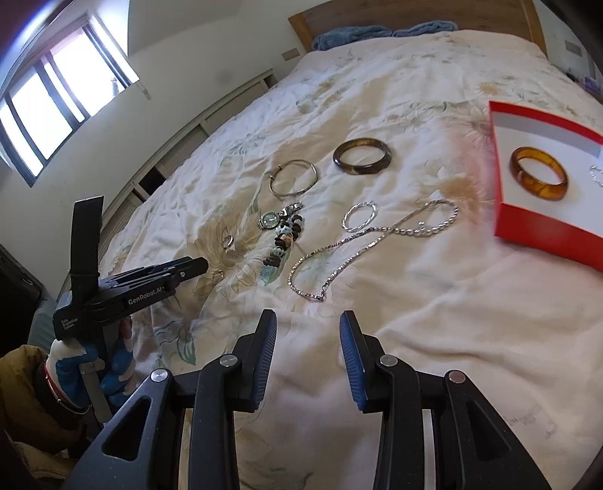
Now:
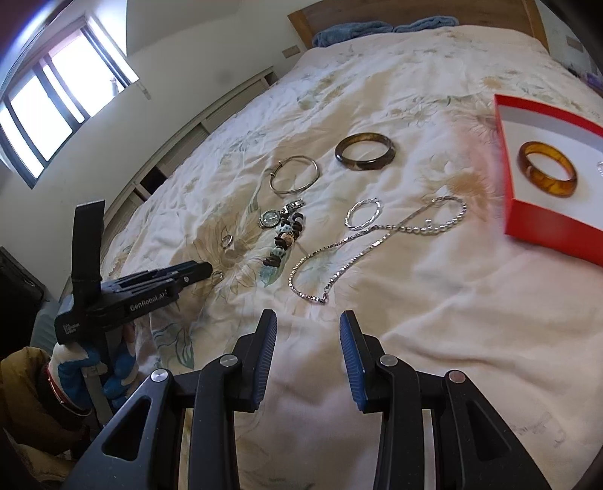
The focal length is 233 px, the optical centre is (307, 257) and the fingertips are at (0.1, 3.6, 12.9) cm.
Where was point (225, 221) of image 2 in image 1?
[226, 221]
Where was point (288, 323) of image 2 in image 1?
[287, 320]
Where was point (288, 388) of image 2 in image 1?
[288, 380]
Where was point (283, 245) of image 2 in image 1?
[283, 245]
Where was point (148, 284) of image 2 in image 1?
[145, 279]
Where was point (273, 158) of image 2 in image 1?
[272, 162]
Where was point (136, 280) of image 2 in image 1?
[134, 275]
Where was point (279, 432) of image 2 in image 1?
[279, 423]
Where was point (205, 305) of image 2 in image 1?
[206, 304]
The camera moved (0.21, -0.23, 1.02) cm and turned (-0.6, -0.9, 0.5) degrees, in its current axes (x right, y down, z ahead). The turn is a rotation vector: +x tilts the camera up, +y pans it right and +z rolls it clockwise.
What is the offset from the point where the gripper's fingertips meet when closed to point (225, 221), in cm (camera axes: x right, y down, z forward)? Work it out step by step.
Same point in image 1: (226, 221)
Lens distortion: small
With the camera's turn undone = (226, 221) rotated by (0.6, 0.9, -0.5) degrees = (230, 219)
Shift in x = 230 - 225 = 5 px, too small to triangulate
Estimated depth ≈ 29.6 cm
Right of the camera ≈ -10.9 cm
Down from the camera ≈ -4.9 cm
From the fingertips = (right, down, depth) - fingertips = (-10.9, -4.9, 29.6) - (0.1, 3.6, 12.9) = (-11.0, -8.5, 16.7) cm
Is that point where the fingertips would close? no
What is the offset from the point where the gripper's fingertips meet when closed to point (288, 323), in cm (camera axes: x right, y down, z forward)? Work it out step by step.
Same point in image 1: (287, 320)
Lens distortion: small
With the camera's turn undone = (287, 320) rotated by (0.6, 0.9, -0.5) degrees = (291, 317)
Shift in y = 317 - 323 = -6 px, too small to triangulate
Estimated depth ≈ 17.5 cm
Right of the camera ≈ -1.5 cm
Down from the camera ≈ 5.1 cm
From the fingertips = (right, down, depth) - fingertips = (-1.5, 5.1, 17.5) - (0.1, 3.6, 12.9) = (-1.6, 1.5, 4.6) cm
Is that point where the fingertips would close? no
